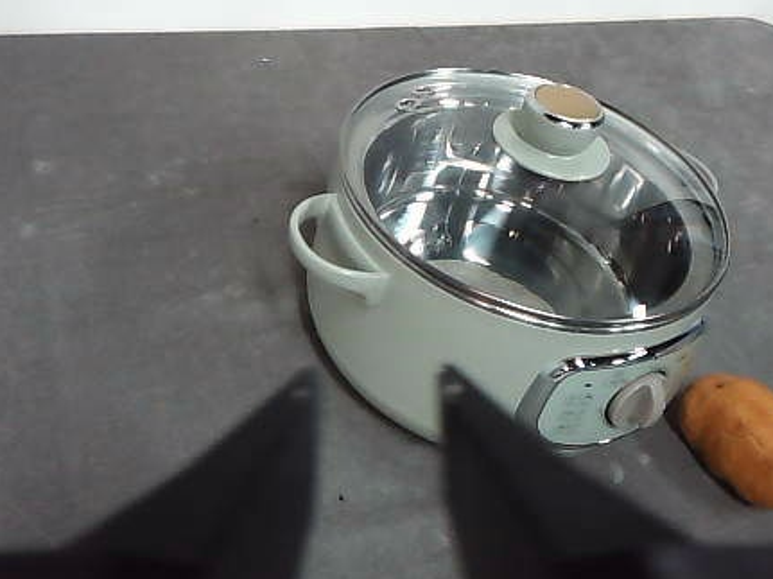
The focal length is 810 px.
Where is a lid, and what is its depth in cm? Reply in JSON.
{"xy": [483, 199], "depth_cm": 57.3}
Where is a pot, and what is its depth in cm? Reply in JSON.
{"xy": [512, 235], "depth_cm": 58.3}
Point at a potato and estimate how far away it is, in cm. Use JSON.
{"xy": [746, 434], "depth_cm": 49.1}
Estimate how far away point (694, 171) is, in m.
0.54
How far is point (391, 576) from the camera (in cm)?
42.9
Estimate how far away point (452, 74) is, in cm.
54.8
